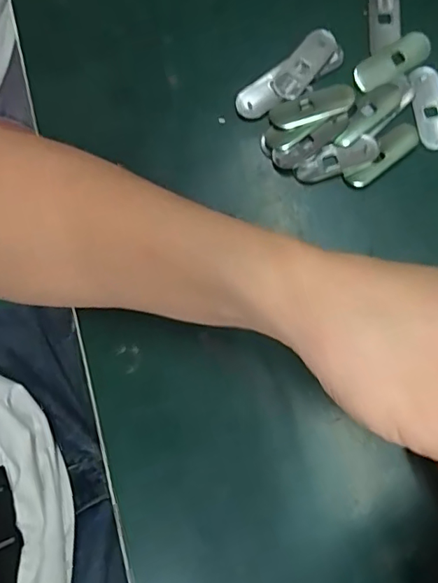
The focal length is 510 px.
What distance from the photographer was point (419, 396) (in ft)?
0.54

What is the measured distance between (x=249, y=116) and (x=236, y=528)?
22.7cm

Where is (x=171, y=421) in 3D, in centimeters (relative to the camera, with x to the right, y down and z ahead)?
(-2.5, 7.0, 28.2)

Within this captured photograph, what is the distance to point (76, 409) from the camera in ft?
1.49

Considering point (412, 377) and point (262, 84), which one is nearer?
point (412, 377)

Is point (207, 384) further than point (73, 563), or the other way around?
point (73, 563)

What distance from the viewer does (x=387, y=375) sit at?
167mm

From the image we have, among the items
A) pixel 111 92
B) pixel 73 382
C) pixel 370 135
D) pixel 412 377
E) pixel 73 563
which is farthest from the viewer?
pixel 73 382

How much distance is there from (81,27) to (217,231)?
0.671ft

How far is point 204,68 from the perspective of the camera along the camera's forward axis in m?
0.31

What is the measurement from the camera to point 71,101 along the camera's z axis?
1.061 ft

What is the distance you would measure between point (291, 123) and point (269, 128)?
0.01 metres

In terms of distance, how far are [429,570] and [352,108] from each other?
0.25m

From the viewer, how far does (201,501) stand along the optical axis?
0.27 metres

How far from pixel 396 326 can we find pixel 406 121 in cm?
17.4

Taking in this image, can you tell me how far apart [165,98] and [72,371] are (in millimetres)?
261

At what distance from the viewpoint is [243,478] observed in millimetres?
272

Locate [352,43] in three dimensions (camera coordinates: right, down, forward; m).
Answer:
(0.081, -0.150, 0.298)

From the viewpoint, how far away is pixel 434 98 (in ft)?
0.94

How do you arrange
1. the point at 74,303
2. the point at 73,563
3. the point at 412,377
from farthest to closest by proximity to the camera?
1. the point at 73,563
2. the point at 74,303
3. the point at 412,377

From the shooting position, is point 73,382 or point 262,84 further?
point 73,382

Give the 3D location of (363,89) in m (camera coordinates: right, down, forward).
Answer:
(0.086, -0.120, 0.294)

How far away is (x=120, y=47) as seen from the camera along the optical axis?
316 millimetres
